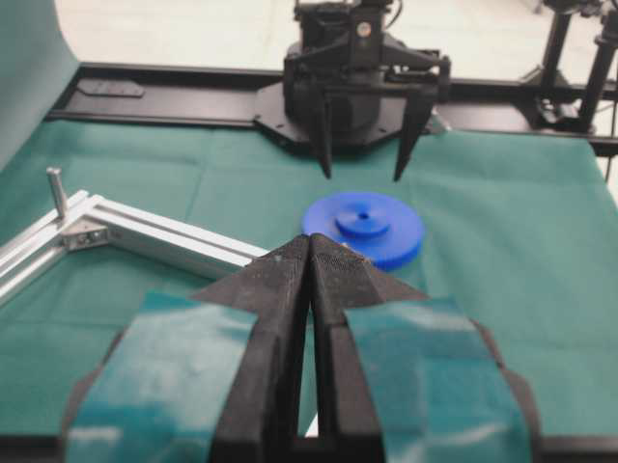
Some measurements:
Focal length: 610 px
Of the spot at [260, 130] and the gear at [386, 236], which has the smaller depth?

The gear at [386, 236].

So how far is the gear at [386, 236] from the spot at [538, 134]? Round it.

32 centimeters.

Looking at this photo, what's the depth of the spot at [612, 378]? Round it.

46 centimeters.

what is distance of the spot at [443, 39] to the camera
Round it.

274 centimeters.

